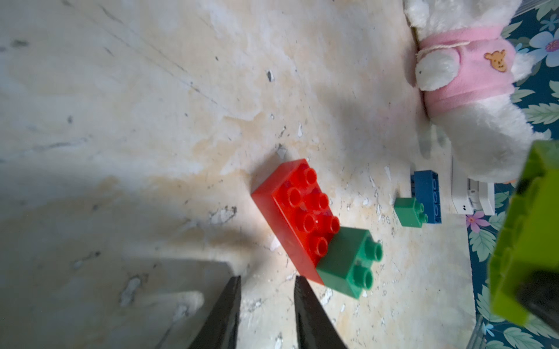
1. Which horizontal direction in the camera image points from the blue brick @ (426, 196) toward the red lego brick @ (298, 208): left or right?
left
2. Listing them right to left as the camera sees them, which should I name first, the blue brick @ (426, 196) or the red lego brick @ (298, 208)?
the blue brick
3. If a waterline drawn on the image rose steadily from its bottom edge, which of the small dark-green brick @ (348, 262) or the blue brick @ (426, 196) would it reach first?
the small dark-green brick
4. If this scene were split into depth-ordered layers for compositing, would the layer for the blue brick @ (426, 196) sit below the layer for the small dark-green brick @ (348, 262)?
yes
